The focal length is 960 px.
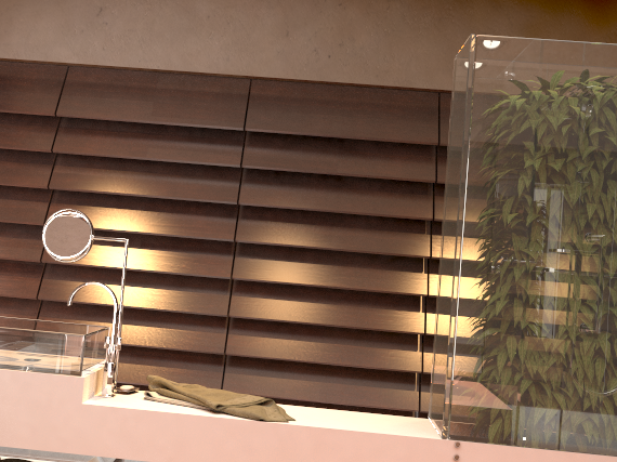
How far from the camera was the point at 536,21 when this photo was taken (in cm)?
492

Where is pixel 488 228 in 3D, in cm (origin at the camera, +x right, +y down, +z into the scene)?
(53, -1, 287)

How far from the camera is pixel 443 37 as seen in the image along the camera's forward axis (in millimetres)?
4924

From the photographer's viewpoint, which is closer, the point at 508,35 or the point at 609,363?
the point at 609,363

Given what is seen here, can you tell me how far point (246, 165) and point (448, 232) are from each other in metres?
1.98

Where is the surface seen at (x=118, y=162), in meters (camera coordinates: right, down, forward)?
(-0.99, -0.36, 4.94)

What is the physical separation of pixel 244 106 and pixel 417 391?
66.2 inches

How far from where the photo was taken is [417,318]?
485 centimetres

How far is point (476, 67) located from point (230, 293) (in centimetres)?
235

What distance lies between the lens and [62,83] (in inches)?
196

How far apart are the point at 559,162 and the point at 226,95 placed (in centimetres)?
244

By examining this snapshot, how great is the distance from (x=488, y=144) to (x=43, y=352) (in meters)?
1.47

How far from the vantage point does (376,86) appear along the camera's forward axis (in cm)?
495

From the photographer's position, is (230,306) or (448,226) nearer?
(448,226)

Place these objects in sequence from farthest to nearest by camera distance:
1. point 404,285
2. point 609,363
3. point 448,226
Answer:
point 404,285, point 448,226, point 609,363

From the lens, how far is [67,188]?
15.9 feet

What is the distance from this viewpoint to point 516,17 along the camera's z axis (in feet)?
16.1

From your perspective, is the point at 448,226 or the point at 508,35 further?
the point at 508,35

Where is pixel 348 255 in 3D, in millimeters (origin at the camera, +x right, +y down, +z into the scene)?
(199, 125, 4916)

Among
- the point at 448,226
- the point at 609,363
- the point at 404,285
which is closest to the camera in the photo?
the point at 609,363

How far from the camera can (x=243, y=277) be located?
483 centimetres

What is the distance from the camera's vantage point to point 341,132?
4.85 m

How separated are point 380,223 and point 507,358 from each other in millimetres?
2106
